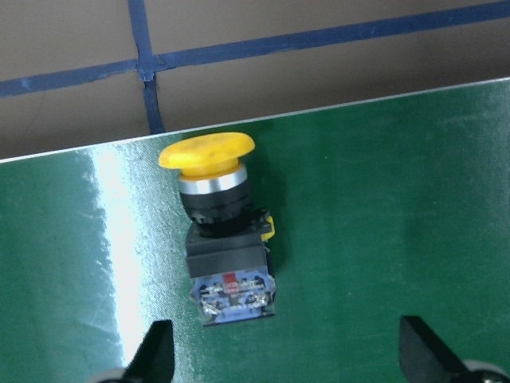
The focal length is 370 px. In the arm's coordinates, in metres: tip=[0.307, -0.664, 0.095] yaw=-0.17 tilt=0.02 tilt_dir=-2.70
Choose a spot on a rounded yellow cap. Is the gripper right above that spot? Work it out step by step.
Rounded yellow cap: at (208, 155)
Going straight down, the gripper lands at: (281, 305)
Offset right in the picture ≈ -0.029 m
Offset up in the picture ≈ 0.074 m
Picture right, in the arm's axes = (cos(yaw), sin(yaw)) = (cos(-0.17), sin(-0.17)) = (0.986, -0.169)
Picture up, in the arm's axes = (-sin(yaw), cos(yaw)) = (0.169, 0.986)
Move = offset right · picture right + offset up · picture up = -0.029 · (0.986, -0.169) + 0.074 · (0.169, 0.986) = (-0.016, 0.078) m
New position = tip + move = (0.307, -0.664) + (-0.016, 0.078) = (0.291, -0.586) m
Length of the move = √((-0.016)² + 0.078²) = 0.080 m
Lined up (within 0.02 m)? 0.080 ≥ 0.02, so no
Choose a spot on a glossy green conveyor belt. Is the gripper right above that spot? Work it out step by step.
Glossy green conveyor belt: at (385, 193)
Going straight down, the gripper lands at: (281, 305)
Offset right in the picture ≈ 0.050 m
Offset up in the picture ≈ 0.055 m
Picture right, in the arm's axes = (cos(yaw), sin(yaw)) = (cos(-0.17), sin(-0.17)) = (0.986, -0.169)
Picture up, in the arm's axes = (-sin(yaw), cos(yaw)) = (0.169, 0.986)
Move = offset right · picture right + offset up · picture up = 0.050 · (0.986, -0.169) + 0.055 · (0.169, 0.986) = (0.059, 0.046) m
New position = tip + move = (0.307, -0.664) + (0.059, 0.046) = (0.366, -0.618) m
Length of the move = √(0.059² + 0.046²) = 0.075 m
Lined up (within 0.02 m)? 0.075 ≥ 0.02, so no
